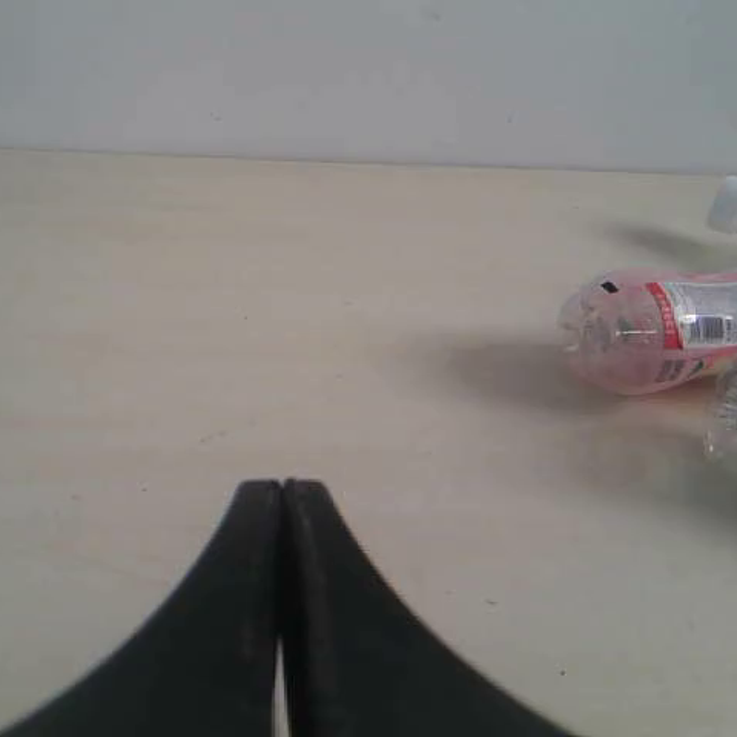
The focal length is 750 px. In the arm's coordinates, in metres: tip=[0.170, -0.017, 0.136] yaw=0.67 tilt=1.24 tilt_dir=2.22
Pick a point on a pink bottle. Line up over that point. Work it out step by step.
Pink bottle: at (647, 330)
Spot straight below the gripper: below the image
Gap right in the image ≈ 0.186 m
Gap up in the image ≈ 0.222 m
Image right, in the arm's axes = (cos(yaw), sin(yaw)) = (cos(0.67), sin(0.67)) = (0.784, 0.621)
Image up, in the arm's axes = (-sin(yaw), cos(yaw)) = (-0.621, 0.784)
Move = gap right × image right + gap up × image up = 0.186 × (0.784, 0.621) + 0.222 × (-0.621, 0.784) = (0.008, 0.290) m
New position = tip + move = (0.170, -0.017) + (0.008, 0.290) = (0.178, 0.273) m
Distance to move = √(0.008² + 0.290²) = 0.290 m
Already lined up (within 0.02 m)? 0.290 ≥ 0.02, so no
